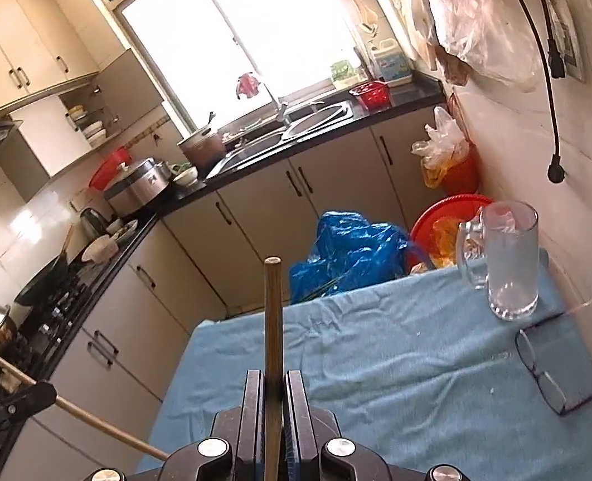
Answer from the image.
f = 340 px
- more remote of pixel (474, 224) and pixel (102, 319): pixel (102, 319)
- pixel (34, 397)-pixel (466, 192) closer to camera: pixel (34, 397)
- pixel (335, 99) camera distance (mm): 1699
- pixel (376, 409) camera depth (mm): 398
- camera range to pixel (379, 200) (mm): 1466
